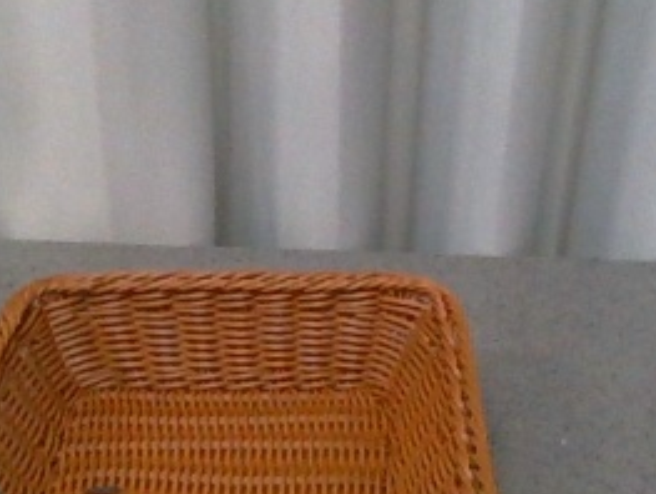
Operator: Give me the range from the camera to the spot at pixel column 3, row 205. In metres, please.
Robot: The camera is 0.737 m from the spot at pixel column 3, row 205.
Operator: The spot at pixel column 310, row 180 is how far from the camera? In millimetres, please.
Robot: About 712 mm.
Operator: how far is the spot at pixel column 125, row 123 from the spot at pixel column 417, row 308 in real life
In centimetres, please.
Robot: approx 26.2 cm
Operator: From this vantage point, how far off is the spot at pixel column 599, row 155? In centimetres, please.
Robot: Looks like 72.2 cm.
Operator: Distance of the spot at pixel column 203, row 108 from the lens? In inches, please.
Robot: Looks like 27.3 in.
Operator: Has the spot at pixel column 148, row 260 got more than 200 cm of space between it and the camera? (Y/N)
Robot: N
